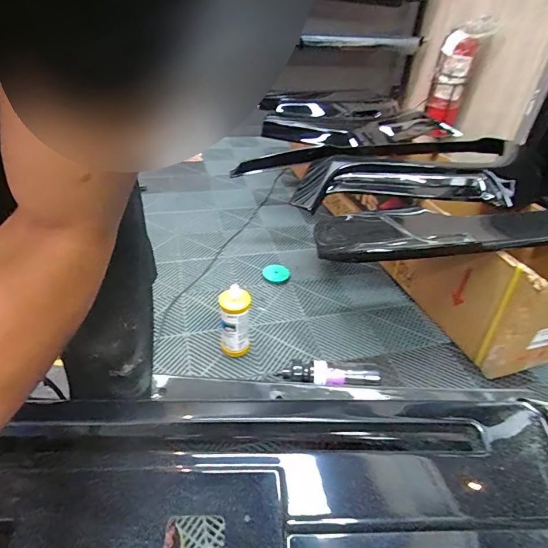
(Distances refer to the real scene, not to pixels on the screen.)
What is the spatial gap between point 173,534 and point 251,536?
0.071 metres

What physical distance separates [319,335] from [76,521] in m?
0.949

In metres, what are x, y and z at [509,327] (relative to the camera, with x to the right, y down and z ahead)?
(0.623, 0.141, 1.011)

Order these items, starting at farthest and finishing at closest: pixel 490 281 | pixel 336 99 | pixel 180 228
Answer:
pixel 336 99 > pixel 180 228 > pixel 490 281

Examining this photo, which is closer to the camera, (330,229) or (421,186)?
(330,229)

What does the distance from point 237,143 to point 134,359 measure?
2401mm

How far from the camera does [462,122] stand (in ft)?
8.237

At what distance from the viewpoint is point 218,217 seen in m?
1.791

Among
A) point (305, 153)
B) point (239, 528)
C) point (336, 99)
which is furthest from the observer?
point (336, 99)

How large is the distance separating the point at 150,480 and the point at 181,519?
0.050 m

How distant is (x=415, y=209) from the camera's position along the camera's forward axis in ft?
4.353

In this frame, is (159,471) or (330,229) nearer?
(159,471)

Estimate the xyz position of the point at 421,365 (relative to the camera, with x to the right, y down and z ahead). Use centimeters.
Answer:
(45.3, 27.9, 117.2)

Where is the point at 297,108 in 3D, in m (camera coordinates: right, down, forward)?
(0.135, -0.953, 2.200)

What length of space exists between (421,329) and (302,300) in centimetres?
41.5

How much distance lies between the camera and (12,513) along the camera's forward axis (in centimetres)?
35.8

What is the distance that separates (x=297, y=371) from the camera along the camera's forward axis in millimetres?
1033

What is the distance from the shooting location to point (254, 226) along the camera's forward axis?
1.864 meters

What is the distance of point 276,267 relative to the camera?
1460 millimetres

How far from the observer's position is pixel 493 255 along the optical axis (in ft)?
3.377

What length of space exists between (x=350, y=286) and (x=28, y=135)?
132.9cm

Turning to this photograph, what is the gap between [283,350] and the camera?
1170 mm

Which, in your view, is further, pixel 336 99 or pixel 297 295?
pixel 336 99
